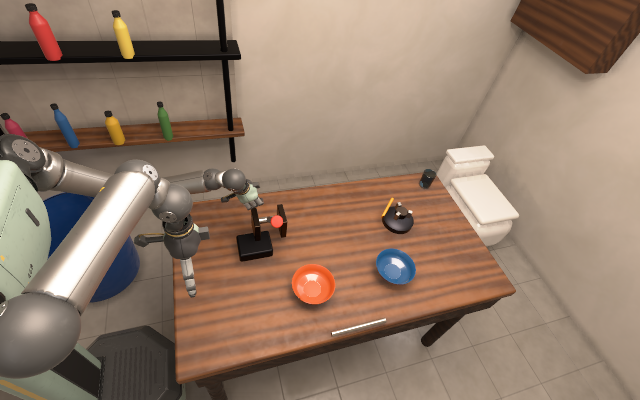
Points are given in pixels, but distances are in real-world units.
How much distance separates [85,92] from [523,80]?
2819 mm

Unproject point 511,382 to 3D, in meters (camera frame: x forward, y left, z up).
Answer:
(2.034, -1.139, -1.086)

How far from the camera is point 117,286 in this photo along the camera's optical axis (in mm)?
2020

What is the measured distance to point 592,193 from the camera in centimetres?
212.1

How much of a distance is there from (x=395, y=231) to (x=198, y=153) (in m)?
1.552

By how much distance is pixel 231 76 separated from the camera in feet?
6.582

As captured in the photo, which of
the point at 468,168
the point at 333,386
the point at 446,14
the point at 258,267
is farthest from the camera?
the point at 468,168

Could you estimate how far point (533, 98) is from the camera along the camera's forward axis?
95.08 inches

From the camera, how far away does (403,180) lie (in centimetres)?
185.7

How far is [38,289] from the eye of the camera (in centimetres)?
42.6

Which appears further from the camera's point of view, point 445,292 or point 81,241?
point 445,292

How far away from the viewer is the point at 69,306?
0.437 metres

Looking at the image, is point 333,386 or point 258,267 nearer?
point 258,267

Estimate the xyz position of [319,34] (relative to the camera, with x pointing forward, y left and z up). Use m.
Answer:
(2.028, 0.003, 0.982)

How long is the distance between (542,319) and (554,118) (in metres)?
1.362

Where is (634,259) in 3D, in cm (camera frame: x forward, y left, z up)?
(195.1, -179.4, -33.9)

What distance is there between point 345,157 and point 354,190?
3.894ft

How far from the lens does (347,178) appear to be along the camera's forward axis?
2985mm

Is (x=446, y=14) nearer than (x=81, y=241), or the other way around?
(x=81, y=241)

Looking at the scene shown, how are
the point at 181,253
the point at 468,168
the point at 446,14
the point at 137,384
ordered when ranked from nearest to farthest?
the point at 181,253, the point at 137,384, the point at 446,14, the point at 468,168

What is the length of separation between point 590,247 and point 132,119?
2.947 meters

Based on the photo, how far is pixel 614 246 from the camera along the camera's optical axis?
204.2 centimetres

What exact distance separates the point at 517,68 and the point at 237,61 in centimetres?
200.0
